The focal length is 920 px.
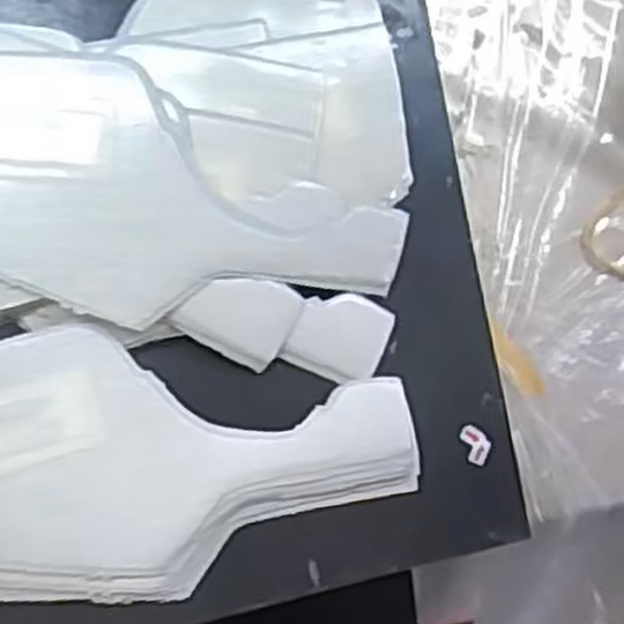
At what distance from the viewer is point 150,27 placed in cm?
38.2

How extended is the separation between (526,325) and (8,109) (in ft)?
0.86

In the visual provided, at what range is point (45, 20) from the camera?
374mm

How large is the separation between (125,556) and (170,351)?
3.39 inches

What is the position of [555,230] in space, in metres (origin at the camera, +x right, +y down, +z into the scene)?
(0.116, -0.040, 0.467)

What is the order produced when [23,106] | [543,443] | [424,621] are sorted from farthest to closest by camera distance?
[424,621]
[543,443]
[23,106]

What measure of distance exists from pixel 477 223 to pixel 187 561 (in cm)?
21.3

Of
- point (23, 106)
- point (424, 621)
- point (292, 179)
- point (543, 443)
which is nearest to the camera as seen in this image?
point (23, 106)

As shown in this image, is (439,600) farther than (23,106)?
Yes

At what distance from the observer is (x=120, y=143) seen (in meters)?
0.35

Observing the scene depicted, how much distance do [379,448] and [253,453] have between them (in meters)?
0.06

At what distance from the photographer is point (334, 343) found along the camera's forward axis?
1.330ft

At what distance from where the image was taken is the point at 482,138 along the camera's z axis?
1.511ft

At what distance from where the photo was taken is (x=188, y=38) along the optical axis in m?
0.38

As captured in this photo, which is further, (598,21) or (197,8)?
(598,21)

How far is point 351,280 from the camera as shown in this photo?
1.331 ft

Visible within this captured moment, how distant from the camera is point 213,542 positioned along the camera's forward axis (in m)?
0.39

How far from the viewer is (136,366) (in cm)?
36.9

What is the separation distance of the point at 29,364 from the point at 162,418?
58 millimetres

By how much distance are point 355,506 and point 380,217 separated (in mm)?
128

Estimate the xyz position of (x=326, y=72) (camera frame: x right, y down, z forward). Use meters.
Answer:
(0.005, -0.101, 0.391)

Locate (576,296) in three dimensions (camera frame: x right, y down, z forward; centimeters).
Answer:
(12.7, -0.7, 46.9)

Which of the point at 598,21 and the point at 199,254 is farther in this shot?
the point at 598,21
